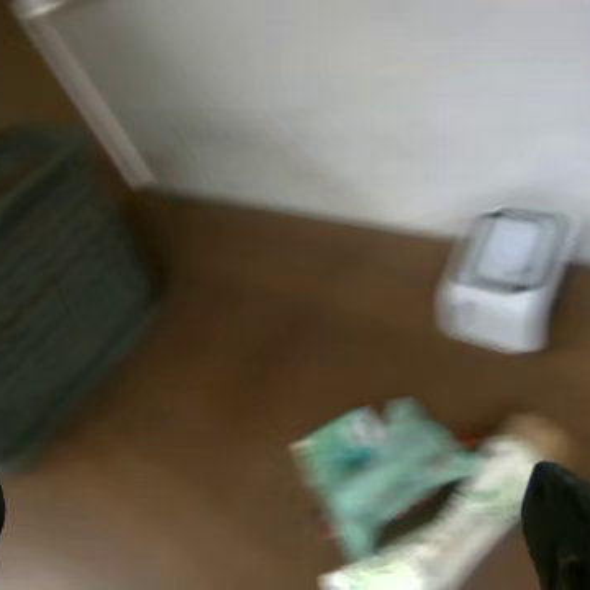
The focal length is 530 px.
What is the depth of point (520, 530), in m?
0.412
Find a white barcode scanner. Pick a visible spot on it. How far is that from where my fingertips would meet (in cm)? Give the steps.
Where the fingertips would meet: pixel (259, 488), depth ≈ 9.5 cm
White barcode scanner: pixel (500, 284), depth ≈ 50.7 cm
Ahead = object depth - fingertip depth = 50.7 - 9.5 = 41.2 cm
Right of the fingertips ≈ 23.0 cm
Down from the fingertips ≈ -4.3 cm
Total distance = sqrt(ahead^2 + right^2 + down^2) = sqrt(41.2^2 + 23.0^2 + (-4.3)^2) = 47.4 cm
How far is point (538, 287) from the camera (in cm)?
48.4
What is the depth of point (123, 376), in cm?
73.8
